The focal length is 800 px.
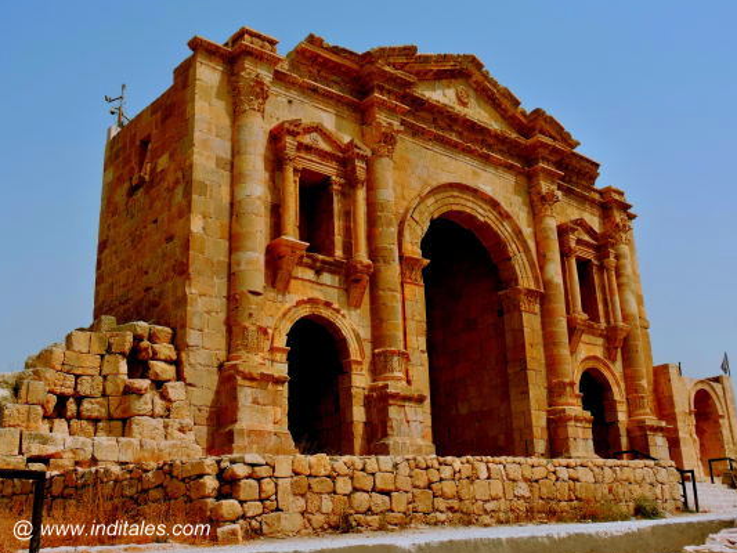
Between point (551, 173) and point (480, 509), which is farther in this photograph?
point (551, 173)

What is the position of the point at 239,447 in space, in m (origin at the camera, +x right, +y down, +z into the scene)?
(-1.91, 2.53, 11.90)

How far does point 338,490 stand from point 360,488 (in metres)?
0.33

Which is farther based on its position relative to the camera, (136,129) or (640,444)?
(640,444)

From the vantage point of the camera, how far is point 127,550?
7056 mm

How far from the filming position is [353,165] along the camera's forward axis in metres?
15.5

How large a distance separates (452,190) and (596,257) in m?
5.65

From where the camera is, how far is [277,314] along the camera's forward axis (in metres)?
13.6

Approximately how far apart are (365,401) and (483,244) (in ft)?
20.0

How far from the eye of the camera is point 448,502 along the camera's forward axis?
1028 cm

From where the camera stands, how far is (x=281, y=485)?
345 inches

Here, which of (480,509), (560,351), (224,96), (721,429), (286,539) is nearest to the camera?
(286,539)

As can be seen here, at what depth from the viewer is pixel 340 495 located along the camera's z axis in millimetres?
9273

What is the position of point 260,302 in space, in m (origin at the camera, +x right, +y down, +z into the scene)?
(-1.77, 0.42, 13.14)

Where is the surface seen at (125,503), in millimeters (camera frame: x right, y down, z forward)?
(-2752, 2572, 9103)

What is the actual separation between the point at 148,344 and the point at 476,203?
8.86 m

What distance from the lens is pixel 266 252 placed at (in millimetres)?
13795

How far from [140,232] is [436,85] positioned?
25.0 feet

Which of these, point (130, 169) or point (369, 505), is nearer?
point (369, 505)

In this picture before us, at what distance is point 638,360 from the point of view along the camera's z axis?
20397mm

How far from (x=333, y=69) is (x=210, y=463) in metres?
9.71

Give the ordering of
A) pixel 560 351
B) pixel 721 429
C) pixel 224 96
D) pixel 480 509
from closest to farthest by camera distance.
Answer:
pixel 480 509, pixel 224 96, pixel 560 351, pixel 721 429

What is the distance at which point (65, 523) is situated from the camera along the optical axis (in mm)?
8390
